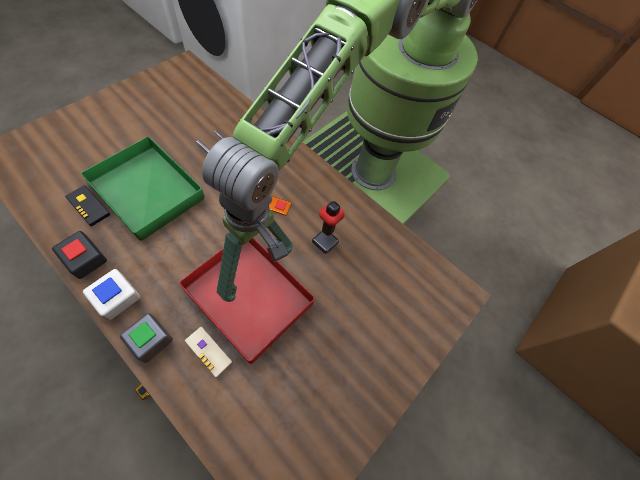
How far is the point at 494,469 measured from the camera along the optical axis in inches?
57.48

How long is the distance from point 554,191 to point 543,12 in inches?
55.24

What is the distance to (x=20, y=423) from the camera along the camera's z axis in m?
1.374

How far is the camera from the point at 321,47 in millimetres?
464

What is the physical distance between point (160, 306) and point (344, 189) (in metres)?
0.631

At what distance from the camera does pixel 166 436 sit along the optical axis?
140.2 cm

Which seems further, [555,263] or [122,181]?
[555,263]

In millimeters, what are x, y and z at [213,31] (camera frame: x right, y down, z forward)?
(-617, -1209, 1990)

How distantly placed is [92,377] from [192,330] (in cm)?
97.7

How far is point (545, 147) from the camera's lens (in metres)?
2.416

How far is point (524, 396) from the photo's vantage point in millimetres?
1612

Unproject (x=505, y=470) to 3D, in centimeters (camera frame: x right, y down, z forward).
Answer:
(79.0, 98.2, 146.2)

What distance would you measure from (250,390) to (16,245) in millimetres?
1663

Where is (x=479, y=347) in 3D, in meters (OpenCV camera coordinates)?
(0.790, 0.533, 1.701)

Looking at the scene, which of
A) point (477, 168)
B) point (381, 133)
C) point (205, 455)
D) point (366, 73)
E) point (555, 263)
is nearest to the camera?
point (205, 455)

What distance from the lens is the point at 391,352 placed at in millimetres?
877

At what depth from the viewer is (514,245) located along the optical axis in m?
2.004

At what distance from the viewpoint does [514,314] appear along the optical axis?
1801mm

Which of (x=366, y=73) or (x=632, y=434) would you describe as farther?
(x=632, y=434)

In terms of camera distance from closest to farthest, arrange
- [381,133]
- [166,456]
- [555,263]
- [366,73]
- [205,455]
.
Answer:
[205,455] → [366,73] → [381,133] → [166,456] → [555,263]

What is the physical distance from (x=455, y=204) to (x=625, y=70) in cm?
162.6

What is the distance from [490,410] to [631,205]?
1740mm

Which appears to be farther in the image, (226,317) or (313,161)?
(313,161)
